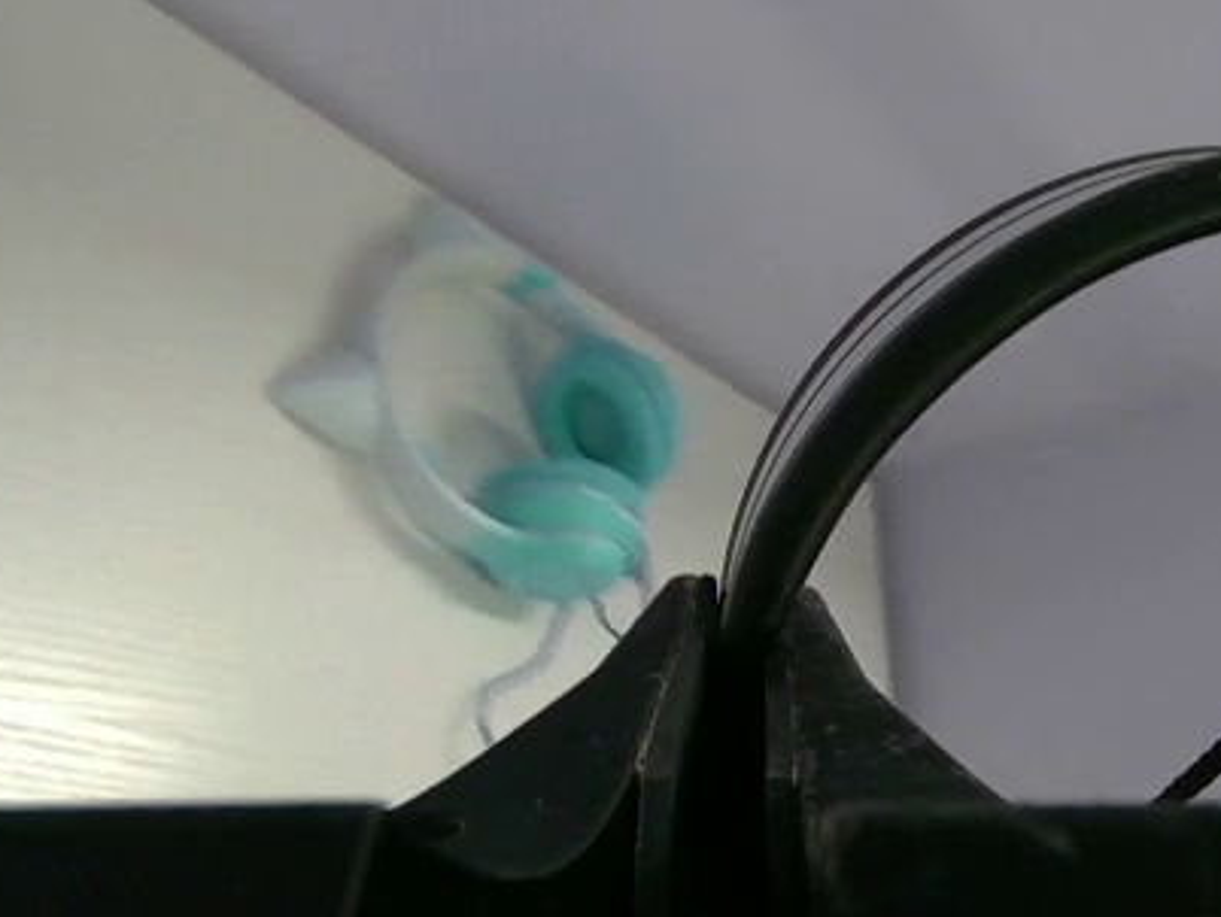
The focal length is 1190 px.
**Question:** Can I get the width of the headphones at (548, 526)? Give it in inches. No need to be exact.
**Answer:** 7 in.

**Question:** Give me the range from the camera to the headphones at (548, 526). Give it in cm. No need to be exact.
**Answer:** 57 cm.

